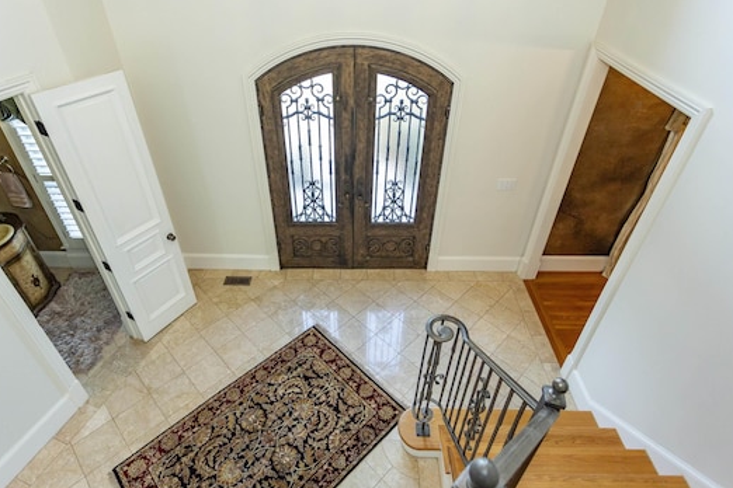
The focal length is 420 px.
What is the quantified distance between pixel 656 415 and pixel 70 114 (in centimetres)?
418

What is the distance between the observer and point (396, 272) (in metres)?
4.61

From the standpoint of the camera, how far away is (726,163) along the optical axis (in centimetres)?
208

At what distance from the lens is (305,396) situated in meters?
3.41

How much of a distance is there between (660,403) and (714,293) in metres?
0.79

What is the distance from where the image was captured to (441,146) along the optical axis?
12.5 feet

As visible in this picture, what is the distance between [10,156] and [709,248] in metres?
5.40

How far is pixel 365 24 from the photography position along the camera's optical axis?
3161 mm

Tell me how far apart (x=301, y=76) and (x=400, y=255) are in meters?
2.11

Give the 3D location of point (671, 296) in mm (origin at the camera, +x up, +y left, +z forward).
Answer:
(-300, -1764, 2461)

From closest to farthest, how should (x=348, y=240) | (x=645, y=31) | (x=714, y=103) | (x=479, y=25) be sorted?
(x=714, y=103)
(x=645, y=31)
(x=479, y=25)
(x=348, y=240)

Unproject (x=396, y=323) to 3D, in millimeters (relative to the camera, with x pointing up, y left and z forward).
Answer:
(-754, -286, 4054)

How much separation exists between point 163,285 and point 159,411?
110cm

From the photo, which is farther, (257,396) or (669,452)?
(257,396)

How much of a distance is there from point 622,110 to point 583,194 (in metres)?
0.85

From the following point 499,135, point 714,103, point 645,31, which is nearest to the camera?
point 714,103

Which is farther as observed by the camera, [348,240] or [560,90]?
[348,240]

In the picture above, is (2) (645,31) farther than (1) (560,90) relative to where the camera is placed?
No

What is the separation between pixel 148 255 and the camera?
359 centimetres

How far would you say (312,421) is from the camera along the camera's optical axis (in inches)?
127

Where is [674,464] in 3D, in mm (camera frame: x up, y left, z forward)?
(-1226, -1714, 2408)

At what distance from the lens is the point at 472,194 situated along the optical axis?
4.11 metres

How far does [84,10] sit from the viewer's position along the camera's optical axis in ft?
9.41
